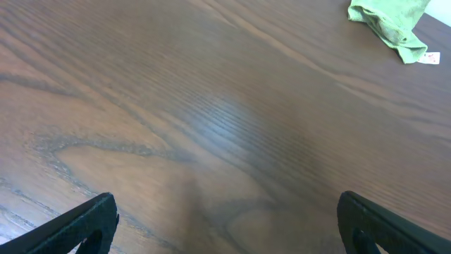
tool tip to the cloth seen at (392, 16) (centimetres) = 41.4
